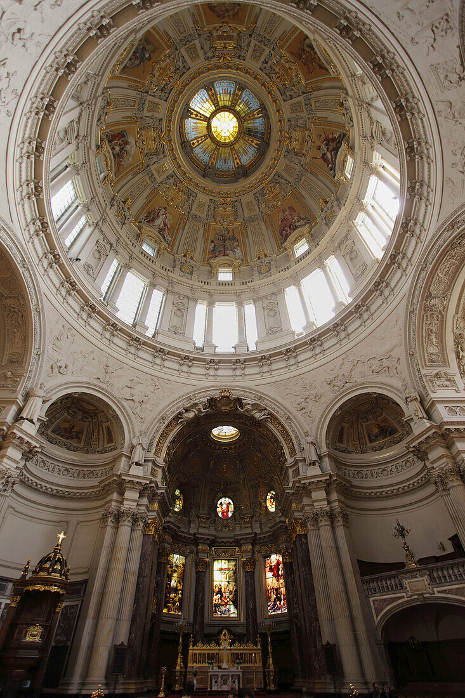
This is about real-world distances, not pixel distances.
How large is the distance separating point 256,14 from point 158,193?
39.4 feet

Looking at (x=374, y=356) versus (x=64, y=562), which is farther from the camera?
(x=374, y=356)

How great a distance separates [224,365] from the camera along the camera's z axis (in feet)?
69.5

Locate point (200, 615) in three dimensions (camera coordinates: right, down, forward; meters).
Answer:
(-1.62, 13.34, 18.69)

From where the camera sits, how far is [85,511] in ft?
52.7

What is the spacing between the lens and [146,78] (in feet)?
75.0

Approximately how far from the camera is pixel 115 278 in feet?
70.8

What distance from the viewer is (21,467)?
13.0 m

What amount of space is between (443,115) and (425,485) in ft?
44.3

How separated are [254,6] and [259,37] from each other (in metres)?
1.51

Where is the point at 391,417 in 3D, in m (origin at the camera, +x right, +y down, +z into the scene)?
(7.25, 3.12, 17.09)

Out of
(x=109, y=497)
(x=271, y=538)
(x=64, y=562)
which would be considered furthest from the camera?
(x=271, y=538)

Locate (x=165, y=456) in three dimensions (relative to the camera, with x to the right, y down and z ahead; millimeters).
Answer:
(-3177, 5128, 17828)

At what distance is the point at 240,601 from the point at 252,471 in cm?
653

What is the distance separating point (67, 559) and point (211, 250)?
2157 centimetres

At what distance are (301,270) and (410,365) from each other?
11197mm

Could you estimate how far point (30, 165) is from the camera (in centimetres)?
1354

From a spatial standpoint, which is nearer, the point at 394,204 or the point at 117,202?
the point at 394,204

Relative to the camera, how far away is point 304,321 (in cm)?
2220

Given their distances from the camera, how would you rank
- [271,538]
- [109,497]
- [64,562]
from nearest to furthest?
[64,562]
[109,497]
[271,538]

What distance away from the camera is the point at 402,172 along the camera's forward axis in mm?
14812

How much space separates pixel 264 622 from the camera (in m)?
18.3

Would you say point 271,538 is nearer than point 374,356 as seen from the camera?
No
